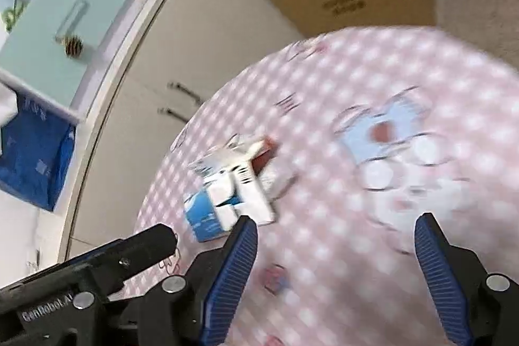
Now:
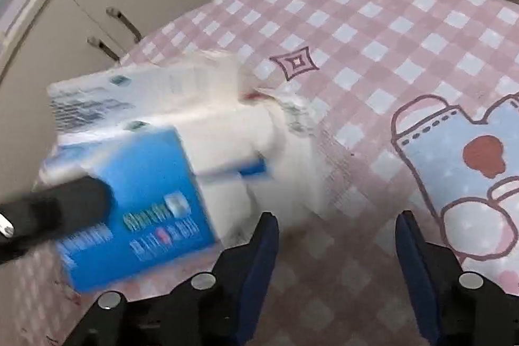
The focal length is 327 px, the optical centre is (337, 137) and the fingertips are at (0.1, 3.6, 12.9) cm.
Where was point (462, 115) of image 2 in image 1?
[370, 113]
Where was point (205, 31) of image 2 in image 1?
[238, 94]
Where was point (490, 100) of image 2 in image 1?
[387, 100]
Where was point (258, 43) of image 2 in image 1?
[267, 96]
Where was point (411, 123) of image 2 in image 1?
[342, 124]
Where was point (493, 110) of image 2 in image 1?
[388, 105]
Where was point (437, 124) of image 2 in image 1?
[357, 121]
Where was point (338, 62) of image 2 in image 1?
[308, 99]
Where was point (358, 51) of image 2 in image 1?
[318, 90]
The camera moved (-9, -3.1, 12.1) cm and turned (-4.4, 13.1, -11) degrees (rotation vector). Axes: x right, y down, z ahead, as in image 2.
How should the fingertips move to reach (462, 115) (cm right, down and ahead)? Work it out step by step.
Match in image 1: (370, 113)
Lens distortion: small
Corrected for the turn = (370, 113) rotated by (4.4, -13.1, 11) degrees = (302, 87)
Parallax in x = 302 - 462 = -160 px
Pixels from centre = 302 - 337 = -35 px
Depth = (focal length * move right - pixels from centre * move ahead) / parallax = (327 * (-9) - (-35) * 12.1) / (-160) = (-2943 - (-423.5)) / (-160) = -2519.5 / (-160) = 15.7 cm
Right of the camera: about 6.4 cm
Down from the camera: about -1.1 cm
Offset = (right, down, depth) - fingertips = (6.4, -1.1, 15.7) - (0.1, 3.6, 12.9) = (6.3, -4.7, 2.8) cm
If I closed now, would that point be between the fingertips? no
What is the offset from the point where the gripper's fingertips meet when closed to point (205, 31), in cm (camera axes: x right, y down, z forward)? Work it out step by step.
Match in image 1: (238, 94)
Lens distortion: too large to triangulate
Estimated depth: about 22.4 cm
Right of the camera: about -10.1 cm
Down from the camera: about -8.0 cm
Offset = (right, down, depth) - fingertips = (-10.1, -8.0, 22.4) - (0.1, 3.6, 12.9) = (-10.2, -11.6, 9.5) cm
If I closed now, would that point be between the fingertips? no
